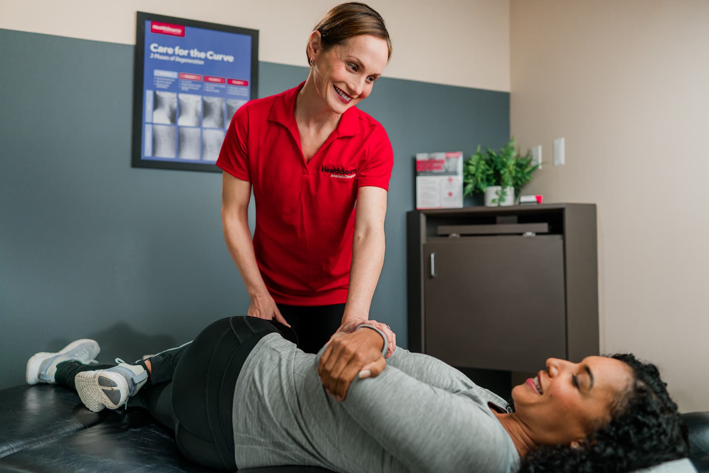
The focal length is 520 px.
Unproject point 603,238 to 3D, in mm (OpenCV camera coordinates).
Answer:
(1159, 10, 2436)

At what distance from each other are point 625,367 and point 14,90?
262 cm

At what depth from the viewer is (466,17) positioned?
3.12m

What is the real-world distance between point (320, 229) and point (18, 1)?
1.87 metres

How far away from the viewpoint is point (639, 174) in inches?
89.5

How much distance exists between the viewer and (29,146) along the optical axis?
2367mm

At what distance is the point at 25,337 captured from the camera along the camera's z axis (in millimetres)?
2354

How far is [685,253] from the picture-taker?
6.79ft

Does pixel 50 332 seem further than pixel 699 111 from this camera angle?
Yes

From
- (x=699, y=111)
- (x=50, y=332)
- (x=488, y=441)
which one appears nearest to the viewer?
(x=488, y=441)

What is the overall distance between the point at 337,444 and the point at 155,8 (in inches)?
90.8

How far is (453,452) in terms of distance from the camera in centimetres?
90

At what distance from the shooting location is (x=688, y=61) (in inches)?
81.6

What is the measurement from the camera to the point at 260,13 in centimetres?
270

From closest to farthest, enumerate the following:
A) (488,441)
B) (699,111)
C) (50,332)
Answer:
1. (488,441)
2. (699,111)
3. (50,332)

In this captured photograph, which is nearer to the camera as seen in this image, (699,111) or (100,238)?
(699,111)

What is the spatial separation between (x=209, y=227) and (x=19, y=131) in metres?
0.93

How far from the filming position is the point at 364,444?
103cm

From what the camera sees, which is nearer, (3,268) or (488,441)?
(488,441)

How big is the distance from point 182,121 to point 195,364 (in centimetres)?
170

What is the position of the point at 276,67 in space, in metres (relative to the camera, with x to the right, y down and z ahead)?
(-0.41, -0.88, 2.73)

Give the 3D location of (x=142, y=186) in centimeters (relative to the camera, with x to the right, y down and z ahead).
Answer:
(-102, -24, 252)

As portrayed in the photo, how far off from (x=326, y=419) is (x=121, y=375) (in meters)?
0.70
